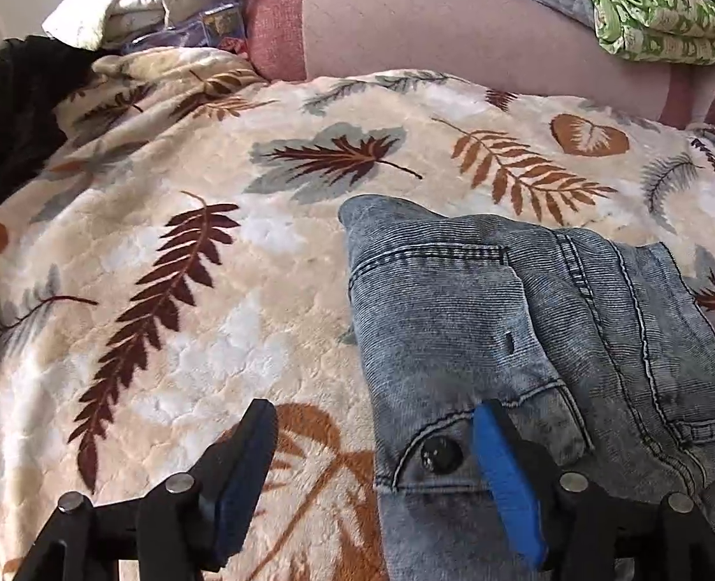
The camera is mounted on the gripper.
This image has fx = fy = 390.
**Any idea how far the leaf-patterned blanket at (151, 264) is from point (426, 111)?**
about 315 mm

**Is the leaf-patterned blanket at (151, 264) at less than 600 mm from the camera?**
yes

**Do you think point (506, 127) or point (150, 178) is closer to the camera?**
point (150, 178)

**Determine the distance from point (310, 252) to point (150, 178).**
about 180 mm

